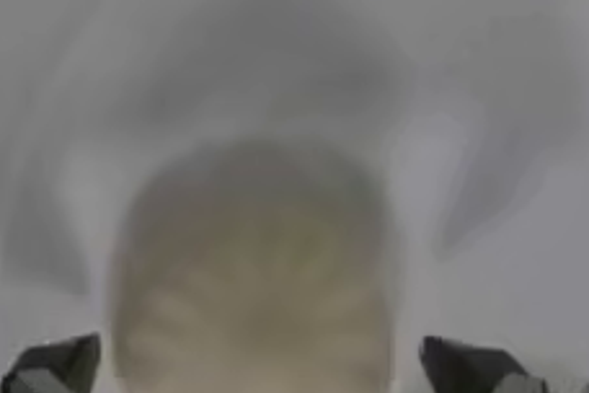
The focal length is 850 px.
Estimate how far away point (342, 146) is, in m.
0.262
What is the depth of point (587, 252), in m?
0.265
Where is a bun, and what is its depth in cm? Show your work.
Pixel: (254, 280)
Edge pixels: (112, 285), (393, 285)
Span in the image = 393 − 112 = 281 px
Real span ≈ 8.7 cm
Depth = focal length × real span / span in the image = 850 × 8.7 / 281 = 26.3 cm
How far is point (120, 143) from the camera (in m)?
0.254
